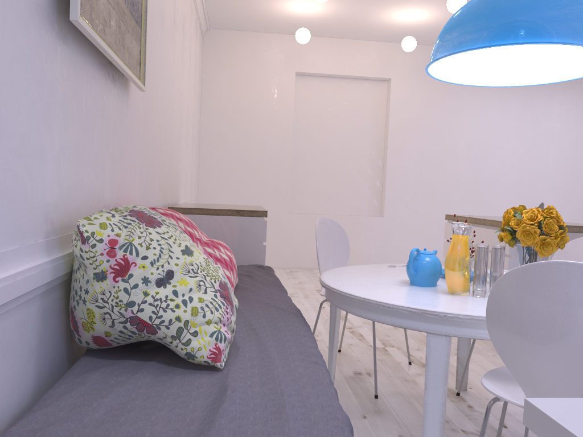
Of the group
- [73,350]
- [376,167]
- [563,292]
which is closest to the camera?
[563,292]

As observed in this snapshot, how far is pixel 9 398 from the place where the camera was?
3.74 feet

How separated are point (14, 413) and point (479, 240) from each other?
322 centimetres

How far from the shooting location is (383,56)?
6426 mm

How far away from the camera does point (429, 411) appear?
1.61 meters

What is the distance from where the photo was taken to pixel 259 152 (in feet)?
20.8

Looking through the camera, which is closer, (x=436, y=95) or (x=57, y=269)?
(x=57, y=269)

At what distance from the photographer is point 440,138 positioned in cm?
657

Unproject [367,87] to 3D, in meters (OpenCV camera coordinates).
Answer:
(0.99, -1.70, 6.57)

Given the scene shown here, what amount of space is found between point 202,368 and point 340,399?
121cm

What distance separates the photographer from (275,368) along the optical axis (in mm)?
1401

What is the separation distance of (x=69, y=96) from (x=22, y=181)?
1.32 feet

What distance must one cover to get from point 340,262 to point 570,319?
5.96 feet

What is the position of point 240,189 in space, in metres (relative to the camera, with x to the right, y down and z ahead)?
(-0.64, -0.37, 6.34)

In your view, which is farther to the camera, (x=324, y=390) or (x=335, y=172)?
(x=335, y=172)

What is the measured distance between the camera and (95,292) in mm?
1347

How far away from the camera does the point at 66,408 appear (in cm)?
110

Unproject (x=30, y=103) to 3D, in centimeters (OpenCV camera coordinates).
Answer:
(-62, -27, 119)

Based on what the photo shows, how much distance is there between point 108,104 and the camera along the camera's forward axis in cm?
190

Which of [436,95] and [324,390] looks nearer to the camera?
[324,390]

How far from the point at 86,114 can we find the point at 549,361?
1.52m

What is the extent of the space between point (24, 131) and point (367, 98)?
229 inches

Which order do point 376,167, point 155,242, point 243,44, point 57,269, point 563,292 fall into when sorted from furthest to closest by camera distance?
point 376,167 → point 243,44 → point 155,242 → point 57,269 → point 563,292
